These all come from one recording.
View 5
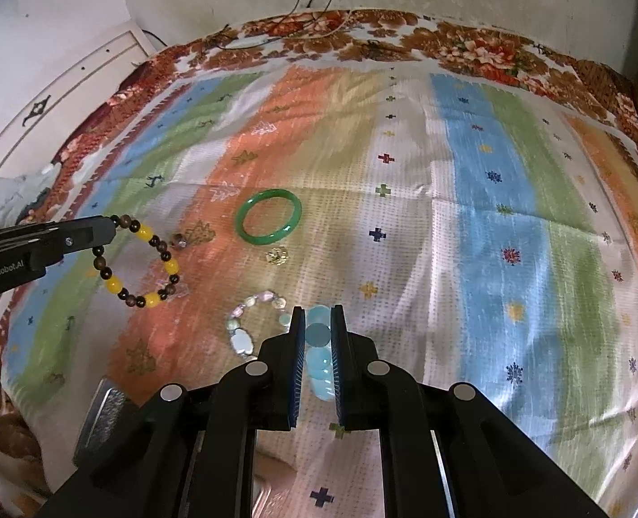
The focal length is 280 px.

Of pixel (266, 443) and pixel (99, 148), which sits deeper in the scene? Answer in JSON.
{"estimate": "pixel (99, 148)"}

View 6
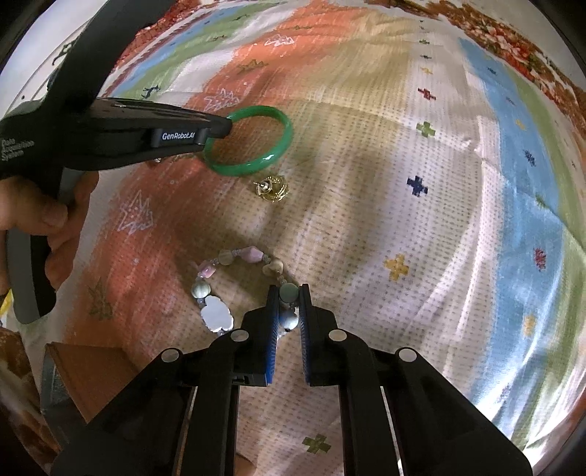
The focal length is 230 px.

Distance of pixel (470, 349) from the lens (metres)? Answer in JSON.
{"estimate_m": 0.097}

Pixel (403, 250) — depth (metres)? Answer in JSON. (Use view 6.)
{"estimate_m": 0.122}

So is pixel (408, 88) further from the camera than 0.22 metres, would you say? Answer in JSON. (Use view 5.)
{"estimate": true}

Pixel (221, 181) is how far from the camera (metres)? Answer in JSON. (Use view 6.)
{"estimate_m": 0.153}

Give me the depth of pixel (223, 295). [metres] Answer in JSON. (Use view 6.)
{"estimate_m": 0.127}

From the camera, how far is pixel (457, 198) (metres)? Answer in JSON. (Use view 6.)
{"estimate_m": 0.125}

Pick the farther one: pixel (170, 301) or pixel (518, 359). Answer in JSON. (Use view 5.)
{"estimate": "pixel (170, 301)"}

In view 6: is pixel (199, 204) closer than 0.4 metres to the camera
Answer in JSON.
{"estimate": true}

